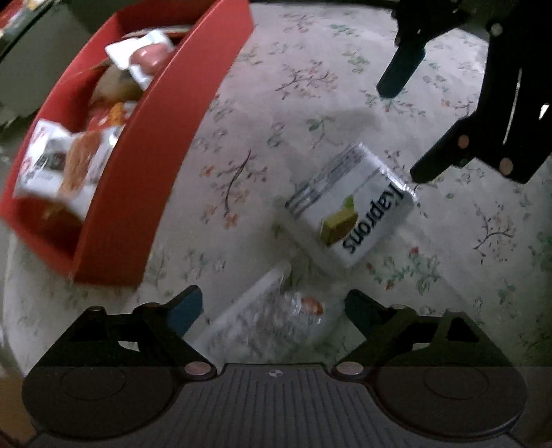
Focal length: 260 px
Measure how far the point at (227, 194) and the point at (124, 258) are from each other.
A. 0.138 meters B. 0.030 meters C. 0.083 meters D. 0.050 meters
C
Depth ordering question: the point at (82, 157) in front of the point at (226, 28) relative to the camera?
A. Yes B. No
A
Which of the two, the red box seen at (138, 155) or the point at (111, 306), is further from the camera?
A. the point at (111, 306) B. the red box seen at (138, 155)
A
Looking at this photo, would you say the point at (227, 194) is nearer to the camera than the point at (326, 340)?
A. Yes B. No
B
